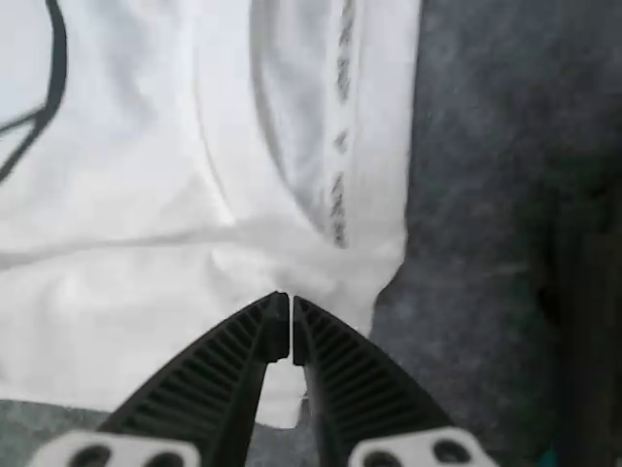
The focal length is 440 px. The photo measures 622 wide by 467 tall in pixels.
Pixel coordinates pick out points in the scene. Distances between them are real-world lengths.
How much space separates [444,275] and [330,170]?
0.057 m

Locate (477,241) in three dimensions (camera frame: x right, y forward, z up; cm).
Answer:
(5.6, 15.6, -0.3)

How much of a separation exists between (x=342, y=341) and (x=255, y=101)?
7.8 centimetres

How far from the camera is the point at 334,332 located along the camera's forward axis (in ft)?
0.378

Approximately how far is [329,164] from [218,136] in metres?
0.037

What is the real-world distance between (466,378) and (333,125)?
0.111 m

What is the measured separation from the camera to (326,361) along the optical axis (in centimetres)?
10.3

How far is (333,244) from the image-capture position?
0.147 m

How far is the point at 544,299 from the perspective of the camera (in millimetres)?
138

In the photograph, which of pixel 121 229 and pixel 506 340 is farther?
pixel 506 340

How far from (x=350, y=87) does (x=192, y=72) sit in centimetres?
4.8

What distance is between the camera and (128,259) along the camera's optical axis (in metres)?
0.153

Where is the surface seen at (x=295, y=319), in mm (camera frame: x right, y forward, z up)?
(-7, 125, -24)

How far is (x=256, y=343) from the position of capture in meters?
0.107

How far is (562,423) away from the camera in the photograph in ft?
0.502

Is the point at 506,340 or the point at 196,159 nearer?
the point at 196,159

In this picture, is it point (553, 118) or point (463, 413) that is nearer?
point (553, 118)

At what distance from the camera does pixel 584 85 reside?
0.461 feet

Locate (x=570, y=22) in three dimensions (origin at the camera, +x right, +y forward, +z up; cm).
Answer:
(7.7, 13.4, 6.5)

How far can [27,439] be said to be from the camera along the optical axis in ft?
0.558

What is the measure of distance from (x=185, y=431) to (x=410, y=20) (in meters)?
0.124
